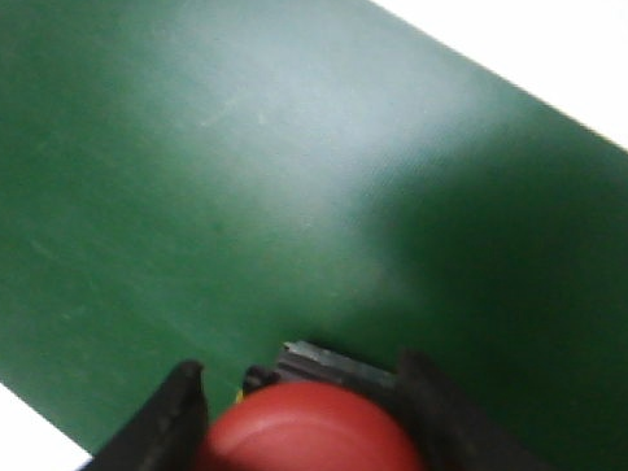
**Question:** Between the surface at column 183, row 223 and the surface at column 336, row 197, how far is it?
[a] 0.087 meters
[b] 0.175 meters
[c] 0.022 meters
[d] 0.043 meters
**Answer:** [d]

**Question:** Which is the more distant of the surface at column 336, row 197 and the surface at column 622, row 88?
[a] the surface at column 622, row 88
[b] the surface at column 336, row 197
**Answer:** [a]

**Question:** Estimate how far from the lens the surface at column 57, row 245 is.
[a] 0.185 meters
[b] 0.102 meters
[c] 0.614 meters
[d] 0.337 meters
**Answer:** [a]

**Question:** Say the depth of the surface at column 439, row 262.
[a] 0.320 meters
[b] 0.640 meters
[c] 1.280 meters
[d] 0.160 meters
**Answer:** [d]

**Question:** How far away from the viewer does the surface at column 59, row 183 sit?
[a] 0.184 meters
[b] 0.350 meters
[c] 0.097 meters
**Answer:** [a]

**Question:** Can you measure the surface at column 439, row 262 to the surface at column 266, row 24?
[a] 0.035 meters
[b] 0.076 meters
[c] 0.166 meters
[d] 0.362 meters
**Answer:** [b]

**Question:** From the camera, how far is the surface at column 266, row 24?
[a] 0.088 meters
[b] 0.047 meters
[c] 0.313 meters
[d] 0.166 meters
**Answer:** [d]

